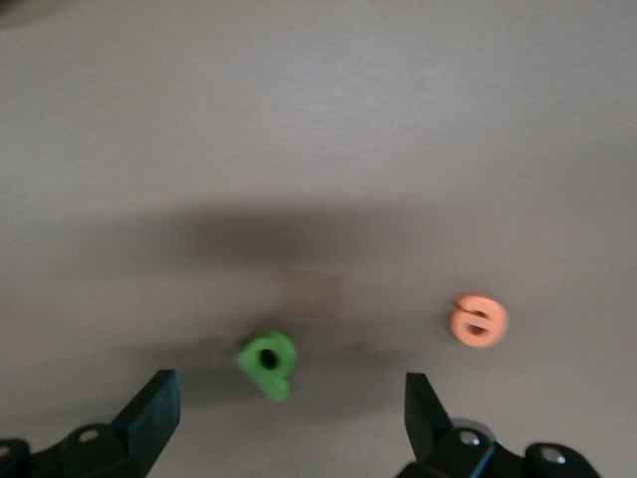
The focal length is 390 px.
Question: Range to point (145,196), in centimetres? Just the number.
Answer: 18.0

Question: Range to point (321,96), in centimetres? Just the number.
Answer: 17.4

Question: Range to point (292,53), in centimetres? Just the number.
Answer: 17.0

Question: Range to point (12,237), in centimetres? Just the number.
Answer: 18.2

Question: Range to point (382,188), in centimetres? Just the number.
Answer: 18.2

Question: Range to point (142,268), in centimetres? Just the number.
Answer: 18.6

